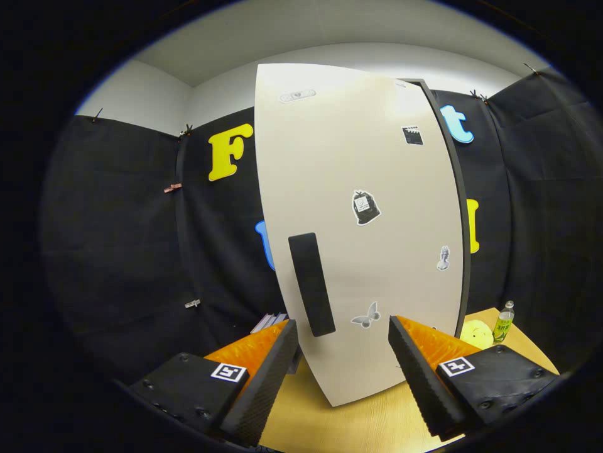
1. In this picture, how far from the camera is pixel (x=219, y=134)? (in millimeters) Return JSON.
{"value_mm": 878}
2. In this picture, how far from the camera is the green-labelled bottle at pixel (x=504, y=321)? (in millimeters) Return JSON.
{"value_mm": 323}
3. In this picture, how far from the camera is pixel (x=487, y=282)? (in millimeters) Return JSON.
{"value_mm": 695}
